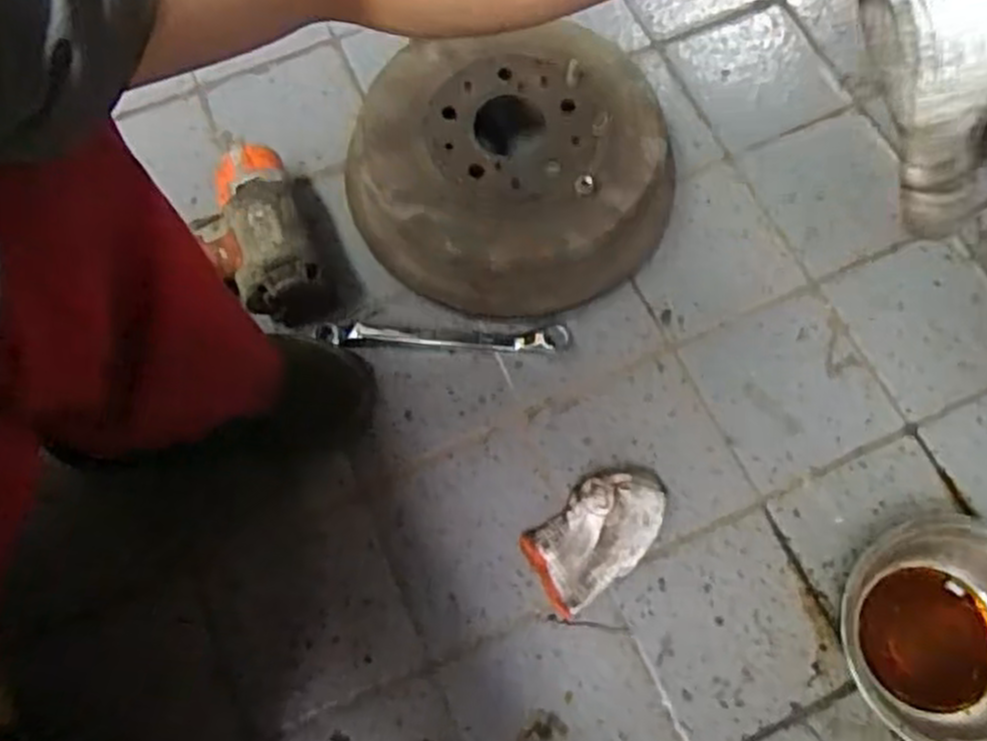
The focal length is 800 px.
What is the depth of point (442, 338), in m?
0.727
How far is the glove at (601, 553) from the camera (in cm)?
65.2
